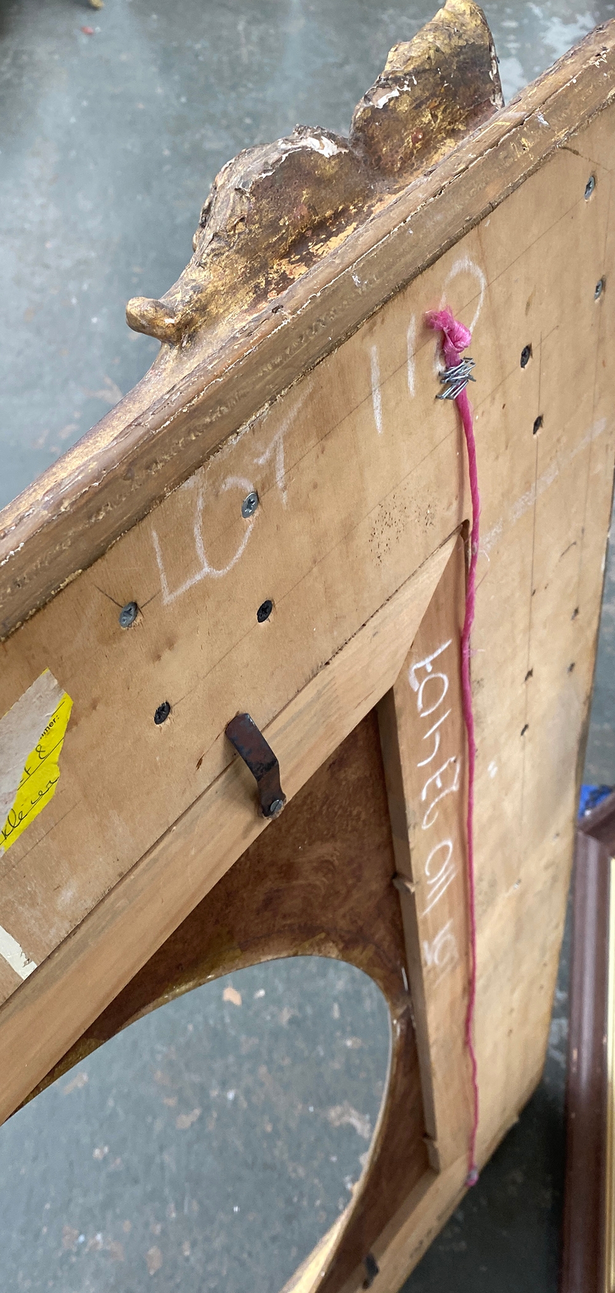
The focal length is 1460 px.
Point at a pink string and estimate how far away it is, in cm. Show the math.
Position in the image: (464, 407)
Endpoints: (444, 310), (477, 1177)
Size in pixels = √((477 − 444)² + (1177 − 310)²) = 868 px
Real size ≈ 58.0 cm
Depth = focal length × real size ÷ size in pixels = 1460 × 58.0 ÷ 868 = 97.6 cm
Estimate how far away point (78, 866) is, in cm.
91.0
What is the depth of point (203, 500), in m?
0.867
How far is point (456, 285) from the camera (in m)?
0.970
